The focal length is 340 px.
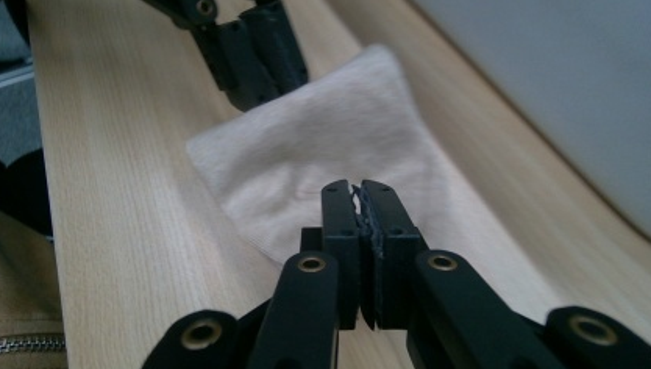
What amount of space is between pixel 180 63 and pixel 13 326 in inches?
6.01

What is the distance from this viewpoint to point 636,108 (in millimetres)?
115

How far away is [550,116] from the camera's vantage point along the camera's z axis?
0.150 meters

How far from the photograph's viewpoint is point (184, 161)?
16.3 cm

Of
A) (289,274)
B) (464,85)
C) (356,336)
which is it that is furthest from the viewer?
(464,85)

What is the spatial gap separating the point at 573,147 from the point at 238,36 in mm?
148

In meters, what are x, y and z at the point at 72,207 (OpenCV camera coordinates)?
(-0.115, 0.010, 0.154)

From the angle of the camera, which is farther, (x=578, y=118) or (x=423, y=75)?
(x=423, y=75)

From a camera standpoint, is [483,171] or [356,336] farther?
[483,171]

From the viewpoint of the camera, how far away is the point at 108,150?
0.549 ft

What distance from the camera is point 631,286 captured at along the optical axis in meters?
0.131

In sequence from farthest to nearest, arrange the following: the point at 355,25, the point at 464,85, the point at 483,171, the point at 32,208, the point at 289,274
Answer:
the point at 32,208
the point at 355,25
the point at 464,85
the point at 483,171
the point at 289,274

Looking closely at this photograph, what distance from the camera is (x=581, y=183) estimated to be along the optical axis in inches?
5.94

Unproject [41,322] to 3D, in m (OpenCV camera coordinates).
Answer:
(-0.137, 0.067, 0.163)

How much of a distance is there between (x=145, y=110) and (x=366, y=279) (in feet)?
0.522

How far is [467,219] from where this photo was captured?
145 mm

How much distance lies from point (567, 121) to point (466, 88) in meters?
0.051

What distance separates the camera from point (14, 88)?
3.547 feet

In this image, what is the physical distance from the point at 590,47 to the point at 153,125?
0.191m

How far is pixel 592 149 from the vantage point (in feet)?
0.453

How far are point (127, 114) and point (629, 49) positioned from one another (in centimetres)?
21.4

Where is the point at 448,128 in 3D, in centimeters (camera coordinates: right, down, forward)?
(6.1, -2.7, 16.7)

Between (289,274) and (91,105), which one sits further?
(91,105)
